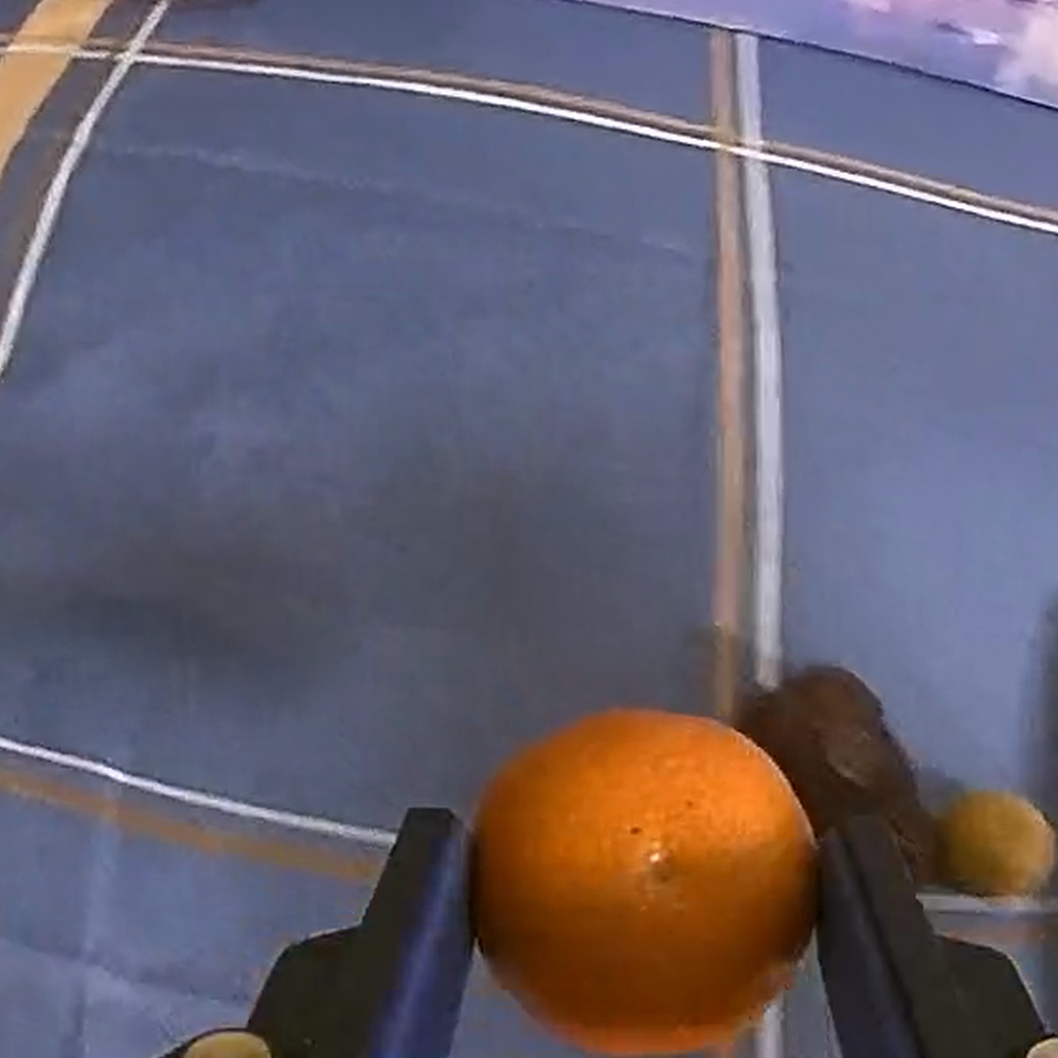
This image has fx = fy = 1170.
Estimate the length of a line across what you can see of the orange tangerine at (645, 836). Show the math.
True size ≈ 3.7 cm
Edges: (645, 711), (645, 1057)
Size in the image = 1057 - 711 = 346 px
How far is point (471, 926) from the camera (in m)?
0.116
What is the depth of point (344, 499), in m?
0.264
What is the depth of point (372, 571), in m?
0.257
